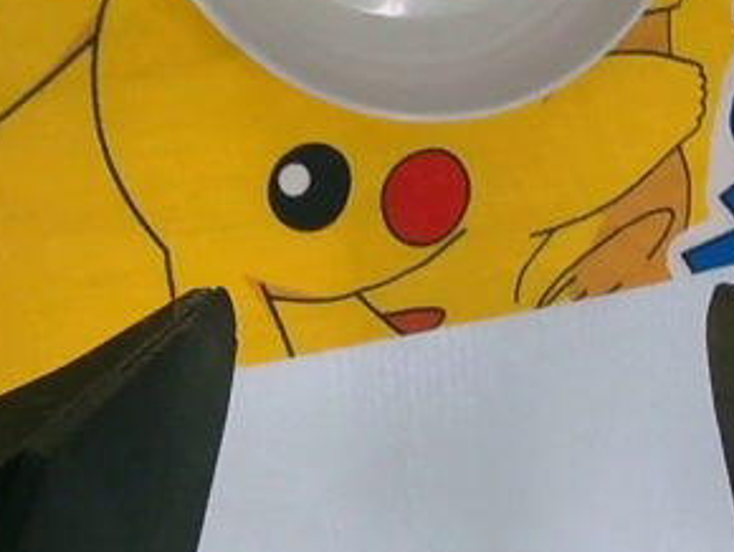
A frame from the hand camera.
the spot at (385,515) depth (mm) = 382
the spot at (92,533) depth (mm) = 102
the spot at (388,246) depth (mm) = 347
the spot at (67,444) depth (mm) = 95
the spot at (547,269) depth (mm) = 375
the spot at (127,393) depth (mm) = 110
